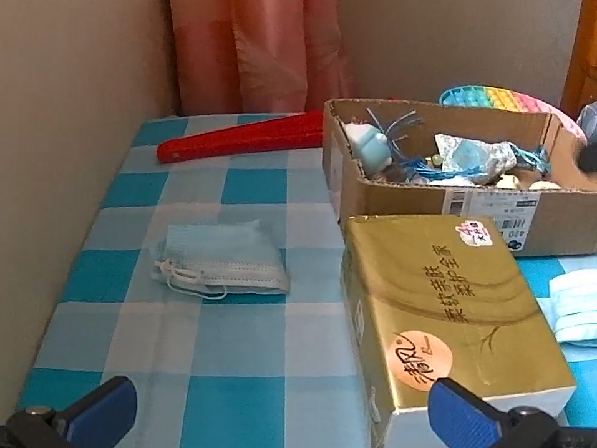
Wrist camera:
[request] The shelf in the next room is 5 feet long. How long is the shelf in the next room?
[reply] 5 feet
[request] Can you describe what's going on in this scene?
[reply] A gripper is reaching over a surface covered with a blue and white checked cloth. A gold tissue-style box with Chinese writing sits in front of an open cardboard box of odds and ends, with a pale blue face mask lying to the left. Behind them are a long red object, a rainbow-coloured bumpy item and a reddish curtain.
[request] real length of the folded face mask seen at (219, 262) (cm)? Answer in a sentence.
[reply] The actual length of the folded face mask seen at (219, 262) is close to 8.8 cm.
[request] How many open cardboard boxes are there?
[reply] One
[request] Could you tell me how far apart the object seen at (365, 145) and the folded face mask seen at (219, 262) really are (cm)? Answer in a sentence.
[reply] Between the object seen at (365, 145) and the folded face mask seen at (219, 262), the distance is 15.6 cm.
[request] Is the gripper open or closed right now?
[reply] Open
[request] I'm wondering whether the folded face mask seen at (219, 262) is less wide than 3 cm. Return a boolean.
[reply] False
